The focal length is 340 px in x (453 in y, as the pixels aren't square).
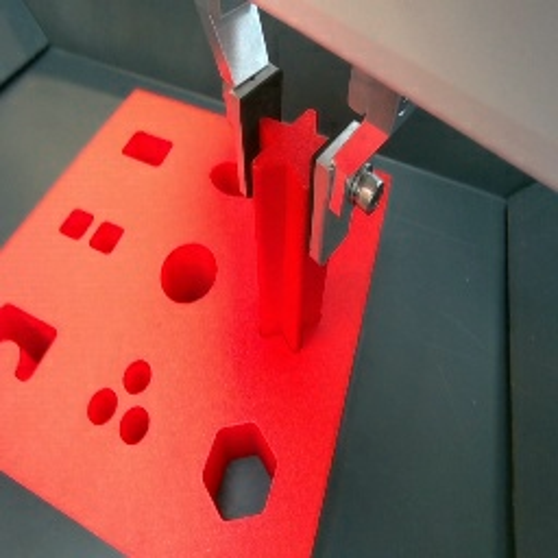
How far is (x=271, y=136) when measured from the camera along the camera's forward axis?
0.439 ft

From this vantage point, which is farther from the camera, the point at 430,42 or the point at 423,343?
the point at 423,343

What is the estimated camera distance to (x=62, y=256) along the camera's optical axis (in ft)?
0.728

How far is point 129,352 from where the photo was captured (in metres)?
0.194

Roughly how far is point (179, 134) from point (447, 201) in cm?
24.6

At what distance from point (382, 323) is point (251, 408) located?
127 millimetres

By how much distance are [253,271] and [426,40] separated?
0.164 meters

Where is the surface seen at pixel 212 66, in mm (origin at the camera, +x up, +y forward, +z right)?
(167, 355, -63)

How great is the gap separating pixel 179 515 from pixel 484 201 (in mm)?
324

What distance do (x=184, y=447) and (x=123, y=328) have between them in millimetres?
67

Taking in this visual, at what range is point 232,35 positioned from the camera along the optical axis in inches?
4.75

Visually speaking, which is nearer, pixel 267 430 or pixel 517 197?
pixel 267 430

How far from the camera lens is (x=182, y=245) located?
0.747 ft

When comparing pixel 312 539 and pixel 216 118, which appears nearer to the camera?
pixel 312 539

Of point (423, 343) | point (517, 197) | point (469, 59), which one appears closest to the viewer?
point (469, 59)

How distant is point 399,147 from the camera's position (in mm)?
331

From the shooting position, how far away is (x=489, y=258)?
29.1 centimetres

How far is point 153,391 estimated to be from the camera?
184 mm

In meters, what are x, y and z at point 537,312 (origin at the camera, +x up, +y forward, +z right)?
(-0.018, 0.241, 0.189)

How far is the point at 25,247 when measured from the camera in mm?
225

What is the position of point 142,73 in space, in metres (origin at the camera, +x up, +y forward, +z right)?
(0.181, 0.396, -0.152)

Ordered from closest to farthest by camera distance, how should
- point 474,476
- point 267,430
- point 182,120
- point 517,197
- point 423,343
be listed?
point 267,430 → point 474,476 → point 423,343 → point 182,120 → point 517,197

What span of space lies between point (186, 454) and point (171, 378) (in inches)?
1.29
